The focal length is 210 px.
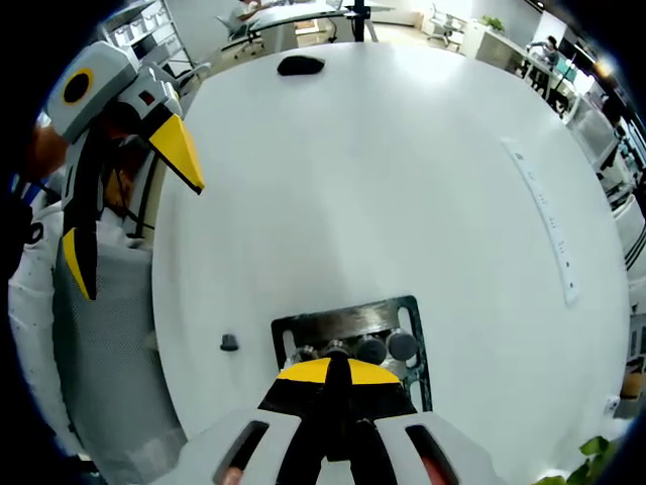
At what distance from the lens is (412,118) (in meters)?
0.256

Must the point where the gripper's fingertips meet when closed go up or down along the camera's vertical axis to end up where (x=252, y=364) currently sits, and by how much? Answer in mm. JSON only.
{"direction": "down", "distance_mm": 44}

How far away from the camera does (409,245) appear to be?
0.207m

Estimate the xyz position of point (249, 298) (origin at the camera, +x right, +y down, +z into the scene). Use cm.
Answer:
(-8.4, 4.1, 20.1)

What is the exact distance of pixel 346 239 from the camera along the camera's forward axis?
0.211 meters

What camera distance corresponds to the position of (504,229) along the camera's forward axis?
0.206 meters

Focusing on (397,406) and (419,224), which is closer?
(397,406)

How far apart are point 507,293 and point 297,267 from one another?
0.241 metres

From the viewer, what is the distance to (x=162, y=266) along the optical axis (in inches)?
8.49

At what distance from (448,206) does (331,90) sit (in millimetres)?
270

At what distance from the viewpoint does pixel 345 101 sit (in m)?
0.271

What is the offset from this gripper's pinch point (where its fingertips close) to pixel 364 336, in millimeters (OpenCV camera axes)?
(18, -7, 15)

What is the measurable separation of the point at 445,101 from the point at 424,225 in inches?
10.97

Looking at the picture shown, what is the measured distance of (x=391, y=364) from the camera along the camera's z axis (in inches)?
5.47

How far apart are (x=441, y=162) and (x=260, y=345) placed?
301 mm

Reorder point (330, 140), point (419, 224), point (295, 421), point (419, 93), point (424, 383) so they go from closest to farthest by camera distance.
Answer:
point (295, 421) → point (424, 383) → point (419, 224) → point (330, 140) → point (419, 93)

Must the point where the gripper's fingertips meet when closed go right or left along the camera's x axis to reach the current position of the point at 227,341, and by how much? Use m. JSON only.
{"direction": "left", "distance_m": 0.107}

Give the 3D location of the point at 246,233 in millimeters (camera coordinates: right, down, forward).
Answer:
(-94, -26, 219)

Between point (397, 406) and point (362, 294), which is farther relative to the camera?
point (362, 294)

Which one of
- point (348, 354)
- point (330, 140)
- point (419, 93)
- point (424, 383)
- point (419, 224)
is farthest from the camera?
point (419, 93)

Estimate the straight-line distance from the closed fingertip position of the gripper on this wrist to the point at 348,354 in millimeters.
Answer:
10

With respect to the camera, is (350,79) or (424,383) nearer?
(424,383)

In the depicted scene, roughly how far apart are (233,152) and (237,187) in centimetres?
6.9

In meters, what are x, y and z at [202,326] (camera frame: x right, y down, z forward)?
(-0.143, 0.076, 0.195)

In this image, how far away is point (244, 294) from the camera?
0.202 m

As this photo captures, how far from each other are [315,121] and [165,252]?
10.79 inches

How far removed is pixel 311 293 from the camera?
0.199 m
